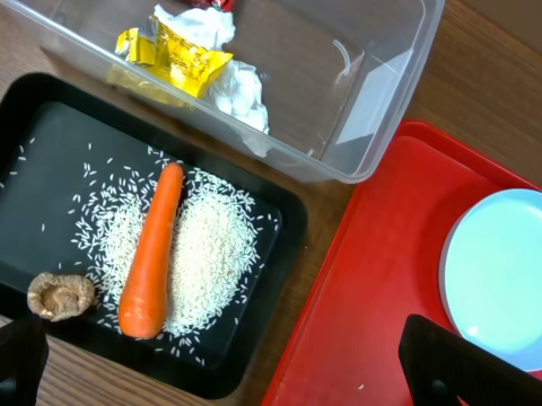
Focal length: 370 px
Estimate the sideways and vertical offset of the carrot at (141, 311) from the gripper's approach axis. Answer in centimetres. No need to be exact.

left by 7cm, down by 13cm

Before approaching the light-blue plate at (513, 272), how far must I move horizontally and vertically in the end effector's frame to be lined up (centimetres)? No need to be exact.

right by 31cm, down by 17cm

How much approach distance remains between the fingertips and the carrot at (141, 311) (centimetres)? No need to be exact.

15cm

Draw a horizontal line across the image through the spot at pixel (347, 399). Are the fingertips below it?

no

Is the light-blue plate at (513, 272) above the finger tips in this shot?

yes

